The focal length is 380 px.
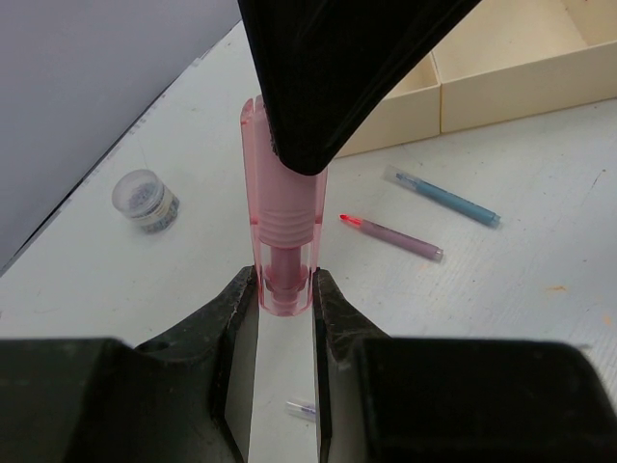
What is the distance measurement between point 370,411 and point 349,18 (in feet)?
0.259

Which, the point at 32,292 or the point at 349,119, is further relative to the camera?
the point at 32,292

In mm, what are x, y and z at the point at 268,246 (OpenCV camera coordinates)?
(-11, 4, 132)

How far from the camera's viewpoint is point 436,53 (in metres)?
0.447

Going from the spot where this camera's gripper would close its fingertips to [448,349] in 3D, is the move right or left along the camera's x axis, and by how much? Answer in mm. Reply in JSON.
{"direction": "right", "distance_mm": 19}

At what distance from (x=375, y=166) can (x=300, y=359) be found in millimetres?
213

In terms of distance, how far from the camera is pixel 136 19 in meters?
0.536

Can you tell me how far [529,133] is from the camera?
0.369 metres

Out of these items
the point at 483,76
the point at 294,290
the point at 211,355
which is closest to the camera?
the point at 211,355

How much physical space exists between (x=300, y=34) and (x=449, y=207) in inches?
12.19

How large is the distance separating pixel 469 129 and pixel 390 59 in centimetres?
34.7

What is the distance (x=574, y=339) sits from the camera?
283 mm

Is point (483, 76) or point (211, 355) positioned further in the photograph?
point (483, 76)

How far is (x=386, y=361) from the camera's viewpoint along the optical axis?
3.9cm

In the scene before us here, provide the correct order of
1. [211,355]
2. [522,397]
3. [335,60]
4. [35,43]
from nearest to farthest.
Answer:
[522,397] → [211,355] → [335,60] → [35,43]

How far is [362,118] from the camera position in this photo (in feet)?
0.324

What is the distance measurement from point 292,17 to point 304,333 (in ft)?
0.985

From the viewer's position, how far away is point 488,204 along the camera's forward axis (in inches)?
13.79

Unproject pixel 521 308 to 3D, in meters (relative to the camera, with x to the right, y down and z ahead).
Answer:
(0.178, 0.059, 0.304)

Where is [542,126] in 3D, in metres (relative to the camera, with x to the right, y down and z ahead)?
(0.237, -0.106, 0.368)

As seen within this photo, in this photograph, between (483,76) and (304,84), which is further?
(483,76)

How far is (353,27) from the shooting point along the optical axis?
0.084 metres

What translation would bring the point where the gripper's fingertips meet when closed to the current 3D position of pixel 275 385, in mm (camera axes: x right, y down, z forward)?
(-18, 117, 187)

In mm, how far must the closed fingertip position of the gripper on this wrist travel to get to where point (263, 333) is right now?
228

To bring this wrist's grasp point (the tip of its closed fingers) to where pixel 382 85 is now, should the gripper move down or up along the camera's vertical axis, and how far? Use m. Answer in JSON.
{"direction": "up", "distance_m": 0.053}

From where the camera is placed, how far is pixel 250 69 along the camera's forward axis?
0.546 m

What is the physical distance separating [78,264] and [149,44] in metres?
0.341
